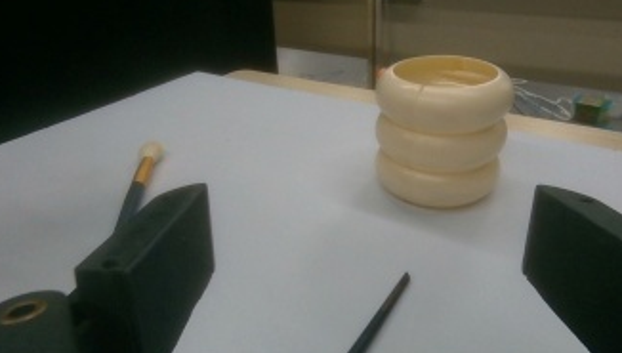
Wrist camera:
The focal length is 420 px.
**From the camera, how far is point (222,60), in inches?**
59.0 in

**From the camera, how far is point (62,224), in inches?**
13.7 in

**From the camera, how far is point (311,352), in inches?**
8.9 in

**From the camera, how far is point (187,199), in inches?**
3.5 in

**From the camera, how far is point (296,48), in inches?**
80.1 in

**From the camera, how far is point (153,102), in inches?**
22.7 in

